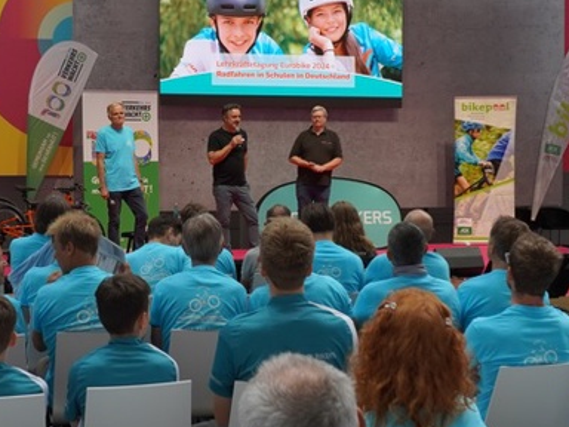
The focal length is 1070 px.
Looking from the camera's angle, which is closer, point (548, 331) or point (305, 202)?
point (548, 331)

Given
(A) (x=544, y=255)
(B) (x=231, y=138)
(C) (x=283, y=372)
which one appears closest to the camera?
(C) (x=283, y=372)

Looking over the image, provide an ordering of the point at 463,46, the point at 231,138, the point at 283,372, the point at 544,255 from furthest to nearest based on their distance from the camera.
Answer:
the point at 463,46
the point at 231,138
the point at 544,255
the point at 283,372

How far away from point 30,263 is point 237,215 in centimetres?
515

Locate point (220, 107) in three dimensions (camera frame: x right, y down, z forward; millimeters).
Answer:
(-674, -1111, 11282)

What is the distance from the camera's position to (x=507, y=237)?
4.93 meters

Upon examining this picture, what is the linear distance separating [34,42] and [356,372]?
9562mm

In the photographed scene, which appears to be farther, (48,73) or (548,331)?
(48,73)

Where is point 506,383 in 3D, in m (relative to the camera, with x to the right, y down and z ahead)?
(0.69, 0.53, 3.31)

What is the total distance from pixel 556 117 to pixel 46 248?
7.60 meters

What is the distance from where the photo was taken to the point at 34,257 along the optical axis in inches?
229

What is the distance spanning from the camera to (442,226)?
11993 mm

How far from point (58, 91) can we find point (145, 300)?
24.7 ft

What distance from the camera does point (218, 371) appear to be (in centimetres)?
347

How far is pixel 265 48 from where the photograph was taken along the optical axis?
1116 cm

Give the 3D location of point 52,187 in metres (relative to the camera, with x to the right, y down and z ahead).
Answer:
(-2.43, -0.27, 11.34)

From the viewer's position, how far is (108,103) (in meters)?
10.8

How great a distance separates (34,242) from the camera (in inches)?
239

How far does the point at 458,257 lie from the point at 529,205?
378cm

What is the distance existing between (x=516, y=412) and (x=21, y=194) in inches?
343

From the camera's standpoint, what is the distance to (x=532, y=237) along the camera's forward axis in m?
3.86

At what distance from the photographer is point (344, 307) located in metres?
4.60

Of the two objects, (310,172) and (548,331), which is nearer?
(548,331)
